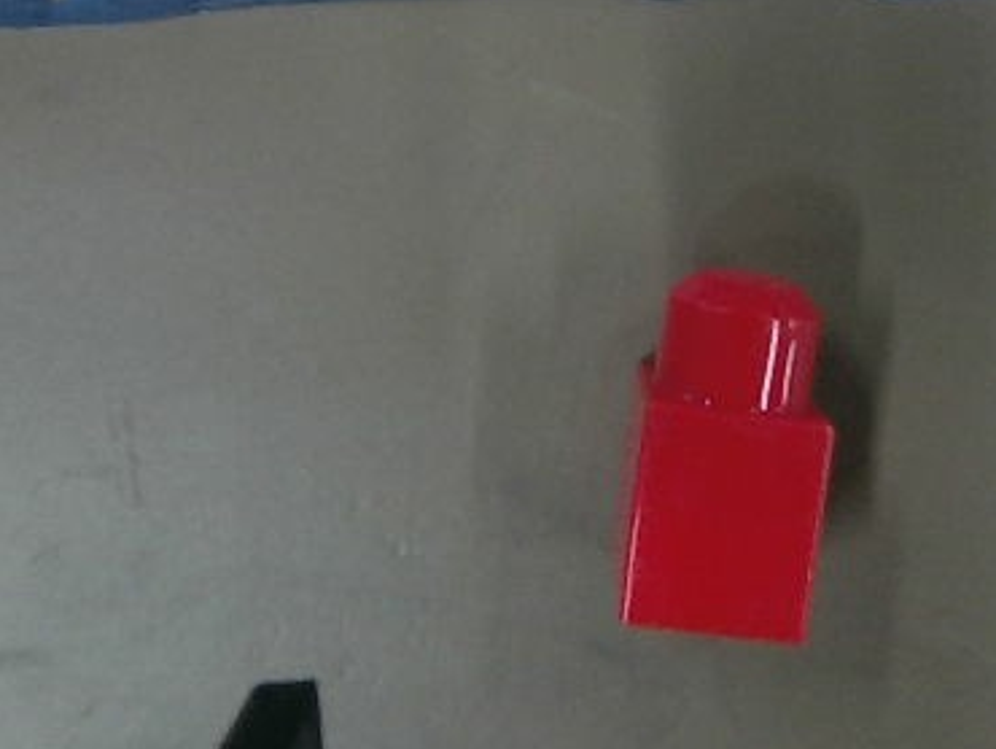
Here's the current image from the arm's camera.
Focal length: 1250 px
- lateral offset of the red block from the gripper fingers (meters)? Roughly is fine.
= right 0.01
- The red block — depth (meters)? Roughly is fine. Number only.
= 0.20
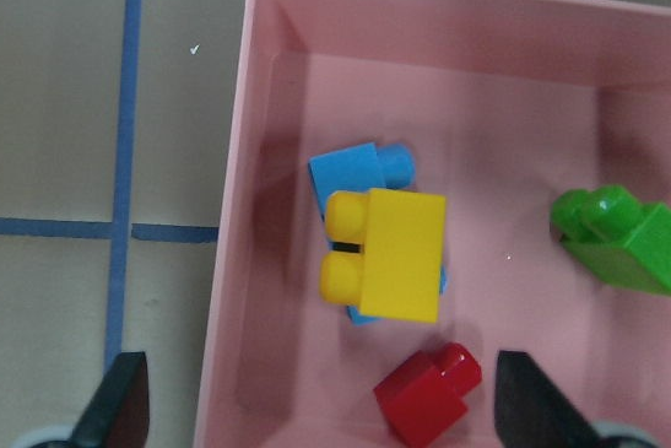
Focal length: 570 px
- lateral offset of the red block from the gripper fingers (meters)? Roughly is fine.
= right 0.06
- The red block — depth (meters)? Roughly is fine. Number only.
= 0.31
